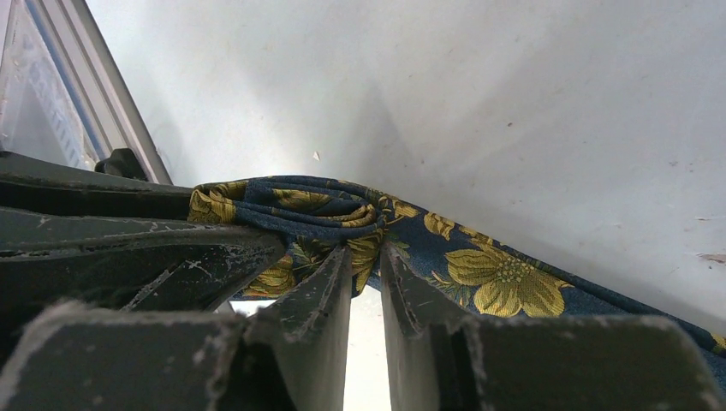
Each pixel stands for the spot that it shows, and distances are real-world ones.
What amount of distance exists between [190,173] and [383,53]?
165 mm

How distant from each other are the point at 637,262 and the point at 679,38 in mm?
68

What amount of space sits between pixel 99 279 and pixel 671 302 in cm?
17.1

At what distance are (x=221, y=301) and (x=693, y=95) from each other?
0.523ft

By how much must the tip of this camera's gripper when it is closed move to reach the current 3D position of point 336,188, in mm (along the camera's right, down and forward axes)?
(-12, -25, 4)

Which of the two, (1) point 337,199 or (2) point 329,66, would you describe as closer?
(1) point 337,199

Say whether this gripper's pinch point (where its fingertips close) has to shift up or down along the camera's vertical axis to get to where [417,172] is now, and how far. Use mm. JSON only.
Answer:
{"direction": "up", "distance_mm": 32}

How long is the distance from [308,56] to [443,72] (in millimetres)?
70

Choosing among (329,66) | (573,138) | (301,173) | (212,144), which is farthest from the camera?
(212,144)

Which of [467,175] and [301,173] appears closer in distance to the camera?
[467,175]

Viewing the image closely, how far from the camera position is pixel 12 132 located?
1.424 ft

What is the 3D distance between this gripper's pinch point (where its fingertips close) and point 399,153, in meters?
0.045

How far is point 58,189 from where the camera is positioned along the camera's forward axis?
103 mm

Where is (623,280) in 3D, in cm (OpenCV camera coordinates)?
(8.7, 2.5, 12.3)

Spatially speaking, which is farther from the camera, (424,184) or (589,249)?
(424,184)

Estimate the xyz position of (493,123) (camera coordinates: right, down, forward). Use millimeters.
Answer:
(47, -30, 136)

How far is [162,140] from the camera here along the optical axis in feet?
0.862

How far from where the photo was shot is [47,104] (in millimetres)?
358

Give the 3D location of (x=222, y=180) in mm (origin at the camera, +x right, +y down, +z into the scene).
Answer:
(-92, -16, 234)

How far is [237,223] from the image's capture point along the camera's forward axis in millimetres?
126

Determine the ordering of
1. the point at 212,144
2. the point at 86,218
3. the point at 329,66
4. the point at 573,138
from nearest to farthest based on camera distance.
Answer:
the point at 86,218 → the point at 573,138 → the point at 329,66 → the point at 212,144

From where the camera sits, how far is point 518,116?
5.15 inches

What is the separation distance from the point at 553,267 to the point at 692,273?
0.127 ft

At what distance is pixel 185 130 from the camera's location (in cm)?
24.4

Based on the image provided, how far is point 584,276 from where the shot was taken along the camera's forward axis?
0.425 ft

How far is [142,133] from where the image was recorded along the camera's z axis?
281 mm

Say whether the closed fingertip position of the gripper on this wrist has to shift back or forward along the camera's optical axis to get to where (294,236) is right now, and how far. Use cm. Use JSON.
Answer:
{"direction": "back", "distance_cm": 1.8}
